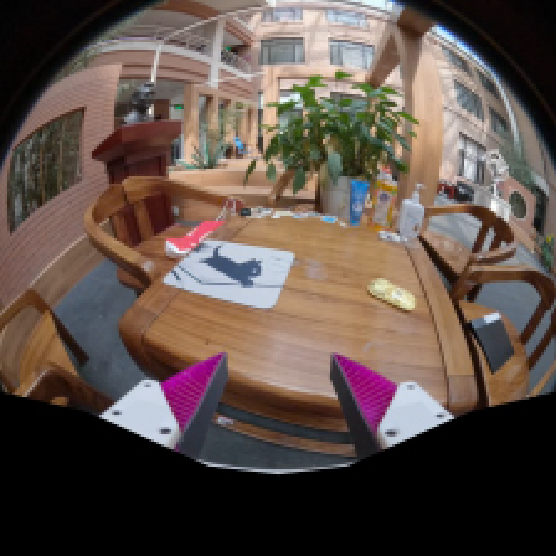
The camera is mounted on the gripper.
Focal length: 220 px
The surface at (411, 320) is 0.0 inches above the table.
